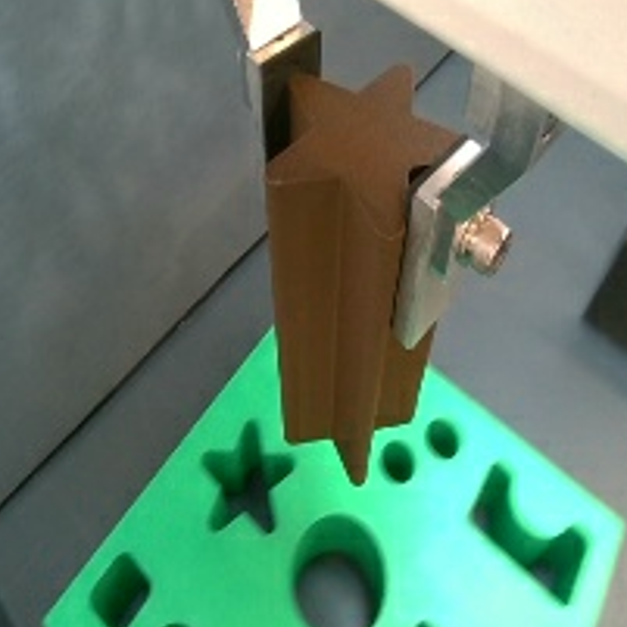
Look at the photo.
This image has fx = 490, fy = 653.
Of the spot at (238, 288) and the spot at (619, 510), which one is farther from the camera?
The spot at (238, 288) is farther.
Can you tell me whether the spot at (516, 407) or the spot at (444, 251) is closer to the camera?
Should be the spot at (444, 251).
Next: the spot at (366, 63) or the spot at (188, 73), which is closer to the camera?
The spot at (188, 73).
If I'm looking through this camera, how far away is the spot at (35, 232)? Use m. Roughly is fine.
The depth is 0.33 m.
